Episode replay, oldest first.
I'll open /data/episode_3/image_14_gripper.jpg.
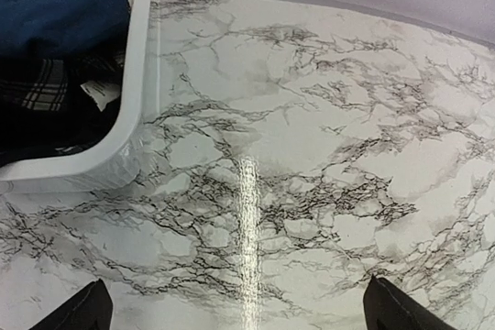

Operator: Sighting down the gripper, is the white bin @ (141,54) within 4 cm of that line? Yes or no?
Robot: No.
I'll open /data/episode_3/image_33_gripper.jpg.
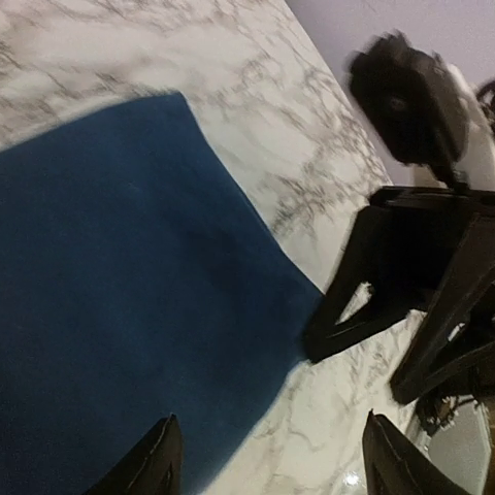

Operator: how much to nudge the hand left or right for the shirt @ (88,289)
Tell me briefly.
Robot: About 11.0 cm to the left.
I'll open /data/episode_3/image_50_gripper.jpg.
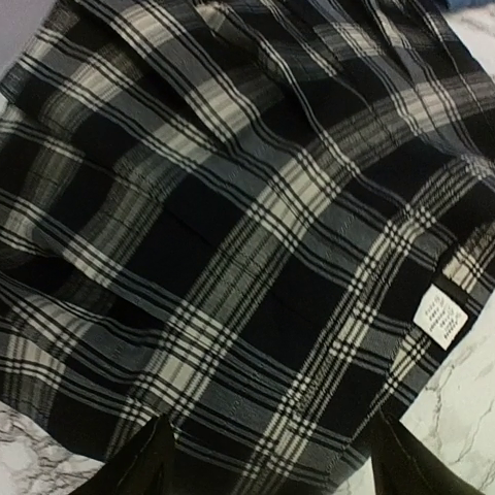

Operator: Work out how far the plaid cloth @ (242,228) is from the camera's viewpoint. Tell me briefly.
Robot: Estimated at 21.3 cm.
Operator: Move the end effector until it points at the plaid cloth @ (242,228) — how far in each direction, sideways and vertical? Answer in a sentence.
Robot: Shift 1.8 cm to the left and 1.3 cm up.
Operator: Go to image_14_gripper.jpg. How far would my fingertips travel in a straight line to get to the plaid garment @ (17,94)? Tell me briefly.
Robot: roughly 19.1 cm
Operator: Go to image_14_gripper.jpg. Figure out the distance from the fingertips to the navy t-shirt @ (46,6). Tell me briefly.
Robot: 22.2 cm, roughly.
